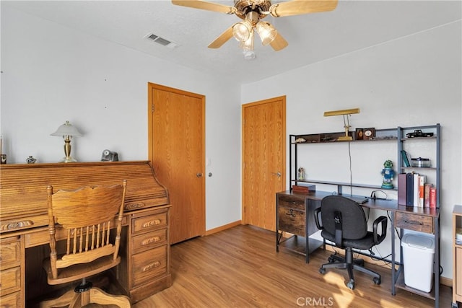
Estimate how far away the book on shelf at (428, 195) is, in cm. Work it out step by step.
Endpoints: (428, 183), (427, 208)
Real size ≈ 23.9 cm
Size in the image = √((428 - 427)² + (208 - 183)²) = 25 px
Focal length ≈ 220 px
Depth = focal length × real size / size in the image = 220 × 23.9 / 25 = 210.3 cm
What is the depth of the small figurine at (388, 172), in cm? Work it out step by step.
Endpoints: (388, 159), (388, 189)
Real size ≈ 33.5 cm
Size in the image = 189 - 159 = 30 px
Depth = focal length × real size / size in the image = 220 × 33.5 / 30 = 245.7 cm
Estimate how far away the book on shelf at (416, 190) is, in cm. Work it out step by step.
Endpoints: (416, 173), (416, 206)
Real size ≈ 33.3 cm
Size in the image = 206 - 173 = 33 px
Depth = focal length × real size / size in the image = 220 × 33.3 / 33 = 222.0 cm
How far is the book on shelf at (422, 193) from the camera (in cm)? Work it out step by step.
Endpoints: (422, 175), (421, 207)
Real size ≈ 32.1 cm
Size in the image = √((422 - 421)² + (207 - 175)²) = 32 px
Depth = focal length × real size / size in the image = 220 × 32.1 / 32 = 220.7 cm
